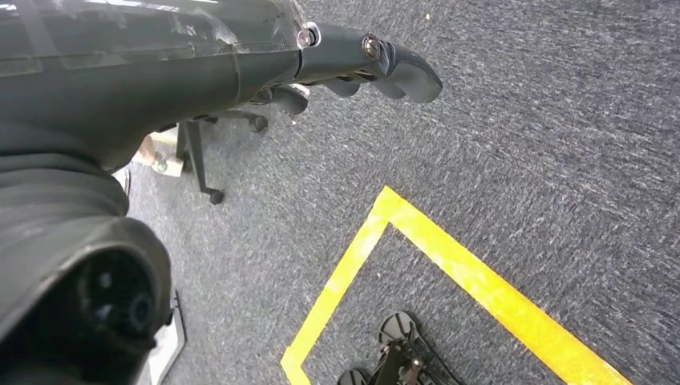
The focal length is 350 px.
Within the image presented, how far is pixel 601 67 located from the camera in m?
0.46

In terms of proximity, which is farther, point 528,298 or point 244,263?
point 244,263

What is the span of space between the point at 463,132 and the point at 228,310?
900 millimetres

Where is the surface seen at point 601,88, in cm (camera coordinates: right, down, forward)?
(34.6, -13.3, 45.3)

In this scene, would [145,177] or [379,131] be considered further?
[145,177]

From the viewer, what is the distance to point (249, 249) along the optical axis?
105.4 cm

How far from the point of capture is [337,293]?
29.73 inches

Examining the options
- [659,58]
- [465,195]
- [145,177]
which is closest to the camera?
[659,58]

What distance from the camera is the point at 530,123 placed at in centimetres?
51.1

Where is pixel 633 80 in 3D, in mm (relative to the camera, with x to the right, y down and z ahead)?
(368, -137, 431)

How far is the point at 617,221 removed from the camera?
1.395 ft

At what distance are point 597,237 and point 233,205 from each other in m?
1.00

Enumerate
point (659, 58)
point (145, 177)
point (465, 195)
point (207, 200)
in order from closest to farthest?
point (659, 58)
point (465, 195)
point (207, 200)
point (145, 177)

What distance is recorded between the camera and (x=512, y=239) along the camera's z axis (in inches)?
20.09

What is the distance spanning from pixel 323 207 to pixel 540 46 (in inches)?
20.94

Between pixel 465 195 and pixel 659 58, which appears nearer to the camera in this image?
pixel 659 58

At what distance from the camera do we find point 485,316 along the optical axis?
0.52 meters

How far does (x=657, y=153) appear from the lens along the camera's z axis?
1.334ft

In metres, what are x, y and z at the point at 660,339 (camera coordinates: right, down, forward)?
(0.360, 0.169, 0.387)

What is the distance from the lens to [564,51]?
0.49 metres

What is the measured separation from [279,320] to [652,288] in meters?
0.75

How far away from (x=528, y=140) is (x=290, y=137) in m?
0.63

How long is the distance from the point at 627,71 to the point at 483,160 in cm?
20.8
